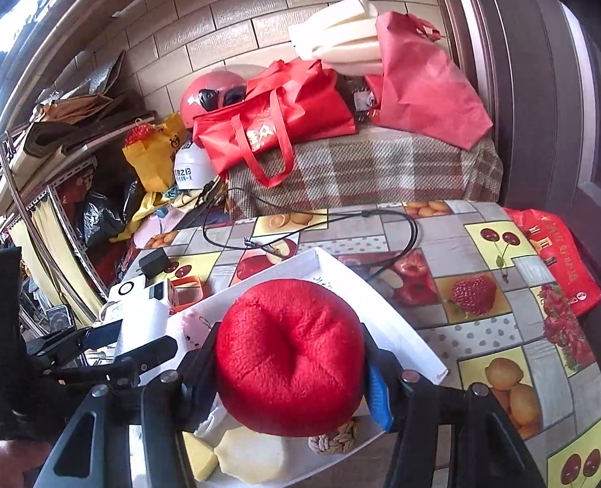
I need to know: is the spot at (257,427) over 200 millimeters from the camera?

no

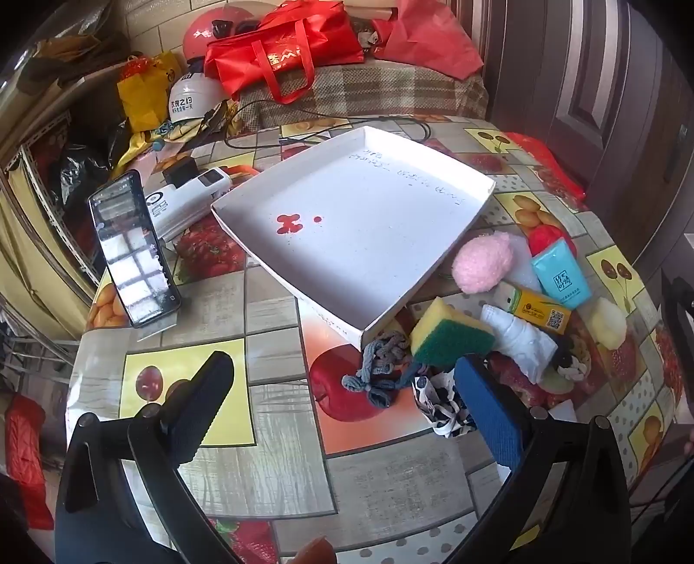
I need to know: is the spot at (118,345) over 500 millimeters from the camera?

no

